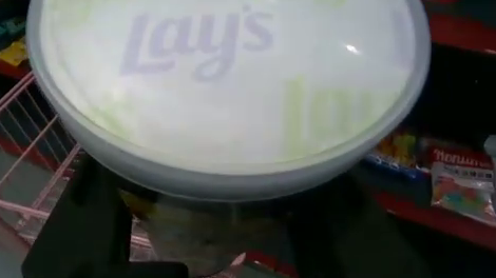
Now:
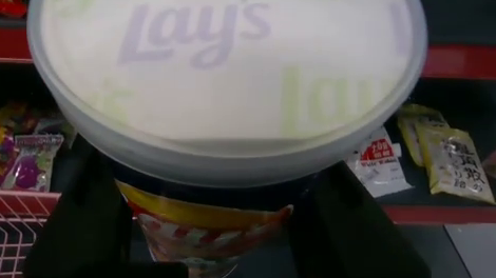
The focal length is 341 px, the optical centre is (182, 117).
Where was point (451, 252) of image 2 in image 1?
out of view
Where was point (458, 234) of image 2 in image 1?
out of view
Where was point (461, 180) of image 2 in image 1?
out of view
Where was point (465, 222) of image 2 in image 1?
out of view
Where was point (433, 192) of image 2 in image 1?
out of view
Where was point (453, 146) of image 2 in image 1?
out of view
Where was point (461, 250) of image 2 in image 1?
out of view
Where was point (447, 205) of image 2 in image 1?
out of view
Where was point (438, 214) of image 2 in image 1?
out of view
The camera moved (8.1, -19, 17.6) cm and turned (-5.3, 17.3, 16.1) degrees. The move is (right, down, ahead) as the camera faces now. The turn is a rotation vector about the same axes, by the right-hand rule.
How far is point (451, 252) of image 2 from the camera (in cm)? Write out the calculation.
In image 1: out of view, so can't triangulate
Estimated depth ~ 111.1 cm
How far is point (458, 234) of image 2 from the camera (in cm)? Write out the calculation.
In image 1: out of view, so can't triangulate
Estimated depth ~ 116.9 cm
